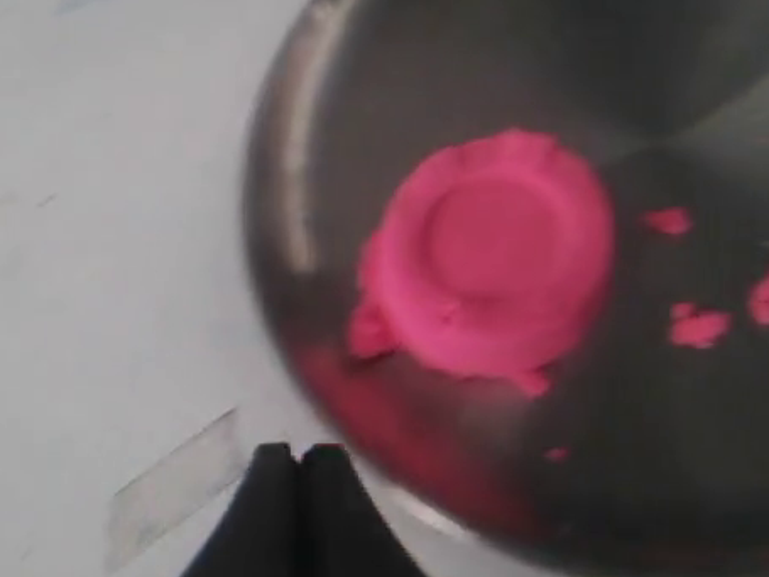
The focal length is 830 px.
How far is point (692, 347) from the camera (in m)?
0.227
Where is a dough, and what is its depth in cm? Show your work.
Pixel: (490, 252)
Edges: (460, 377), (514, 131)
Size in pixels = √((514 − 460)² + (377 − 131)²) = 252 px
Actual size ≈ 7.2 cm
Depth = focal length × actual size / size in pixels = 830 × 7.2 / 252 = 23.7 cm
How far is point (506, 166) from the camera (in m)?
0.232
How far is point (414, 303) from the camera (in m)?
0.229
